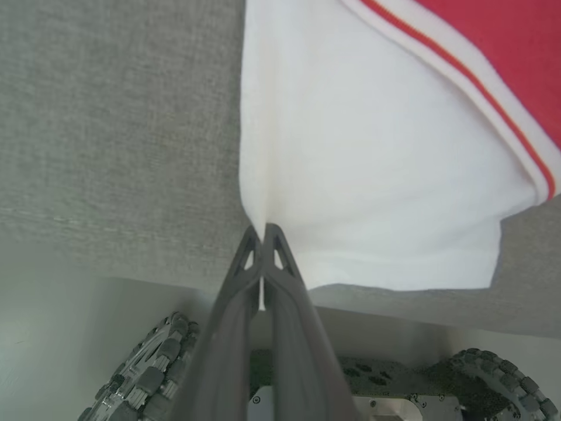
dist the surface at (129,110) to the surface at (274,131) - 4.9 centimetres
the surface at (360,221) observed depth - 11.9 centimetres
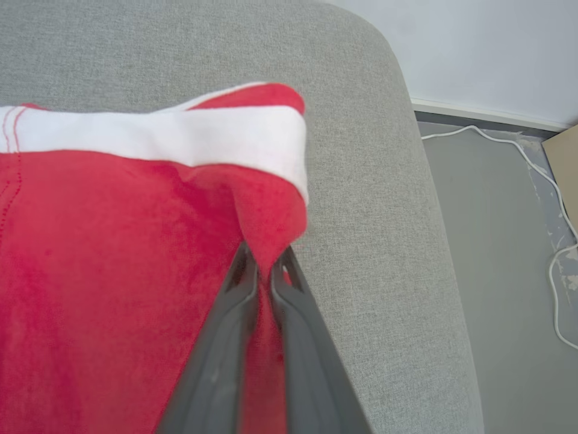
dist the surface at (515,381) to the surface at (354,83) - 71.8 centimetres
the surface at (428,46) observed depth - 50.8 centimetres
